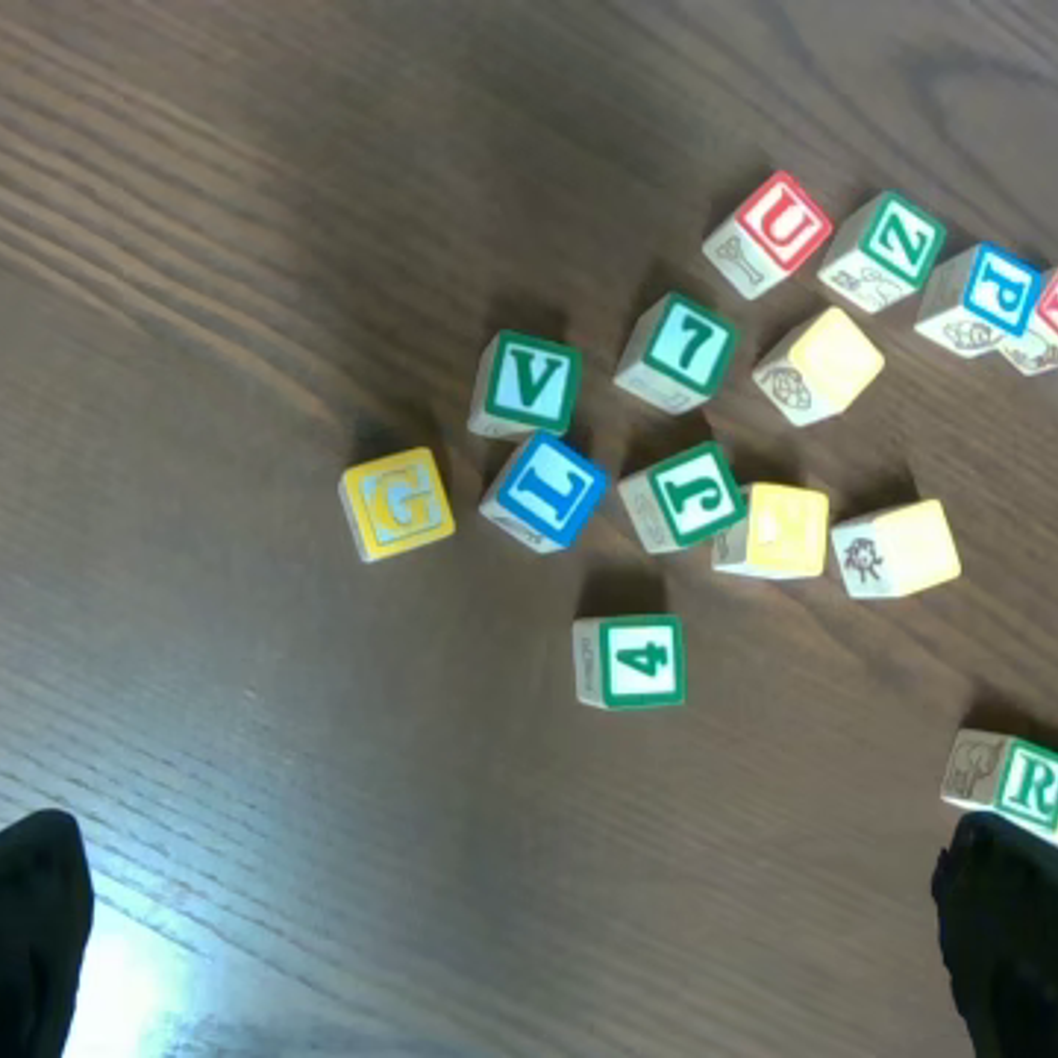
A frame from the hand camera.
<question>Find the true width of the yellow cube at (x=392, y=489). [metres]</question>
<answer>0.032 metres</answer>
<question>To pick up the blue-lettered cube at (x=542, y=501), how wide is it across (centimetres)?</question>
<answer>3.3 centimetres</answer>
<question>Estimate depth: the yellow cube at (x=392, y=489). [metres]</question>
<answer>0.310 metres</answer>
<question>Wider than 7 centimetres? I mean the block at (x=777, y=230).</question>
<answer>no</answer>
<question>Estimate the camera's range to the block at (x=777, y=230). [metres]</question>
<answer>0.352 metres</answer>
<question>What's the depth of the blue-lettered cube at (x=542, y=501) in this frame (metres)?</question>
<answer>0.322 metres</answer>
